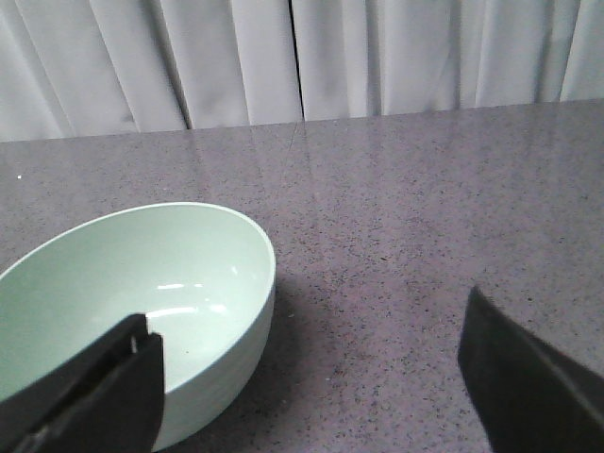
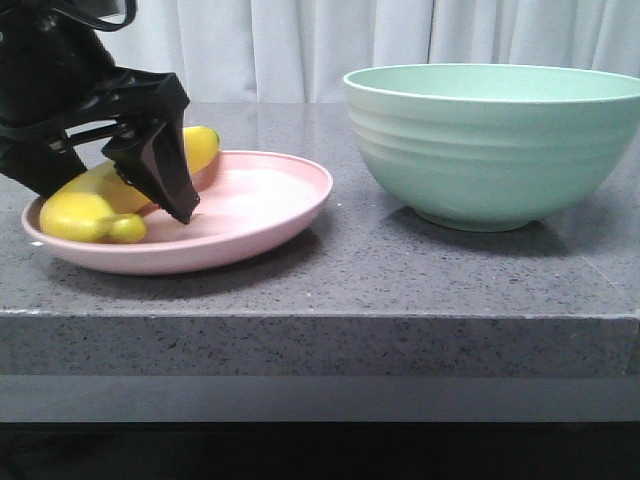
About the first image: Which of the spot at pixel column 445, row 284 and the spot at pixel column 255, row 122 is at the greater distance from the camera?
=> the spot at pixel column 255, row 122
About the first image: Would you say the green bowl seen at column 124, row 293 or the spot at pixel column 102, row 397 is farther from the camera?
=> the green bowl seen at column 124, row 293
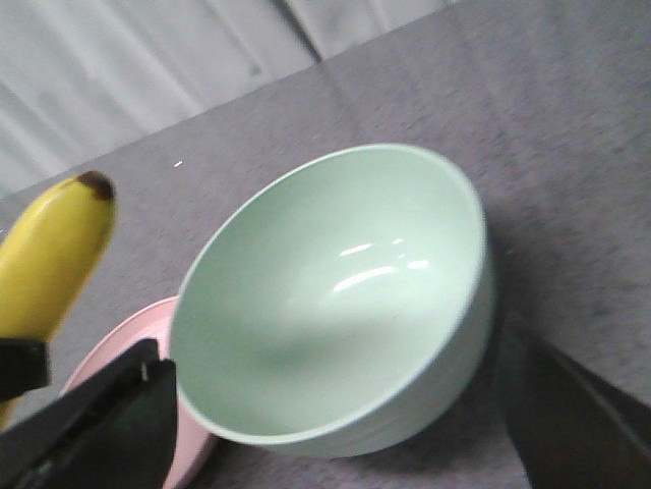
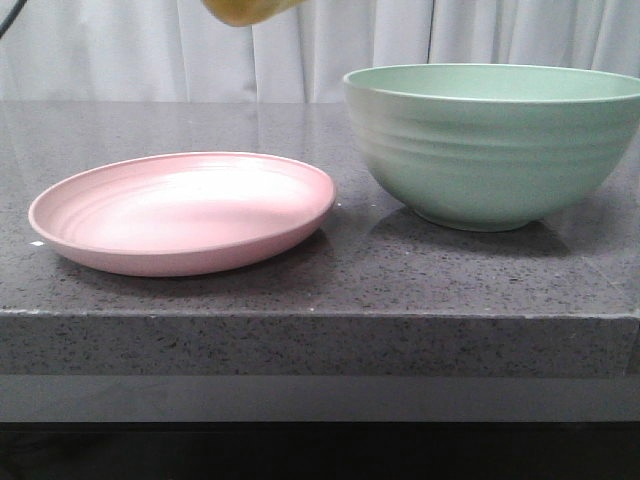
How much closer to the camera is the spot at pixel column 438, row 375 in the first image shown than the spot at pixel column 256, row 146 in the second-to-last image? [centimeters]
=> 31.2 centimetres
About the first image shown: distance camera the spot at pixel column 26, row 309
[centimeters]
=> 33.8 centimetres
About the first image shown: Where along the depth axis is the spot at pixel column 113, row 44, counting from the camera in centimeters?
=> 70.2 centimetres
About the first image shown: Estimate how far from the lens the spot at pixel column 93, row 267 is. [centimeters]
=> 37.8 centimetres
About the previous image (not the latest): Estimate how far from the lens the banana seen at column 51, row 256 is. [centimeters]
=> 21.0 centimetres
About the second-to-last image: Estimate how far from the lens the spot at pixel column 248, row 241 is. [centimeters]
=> 36.0 centimetres
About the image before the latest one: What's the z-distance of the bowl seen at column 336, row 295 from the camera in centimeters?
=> 36.7 centimetres
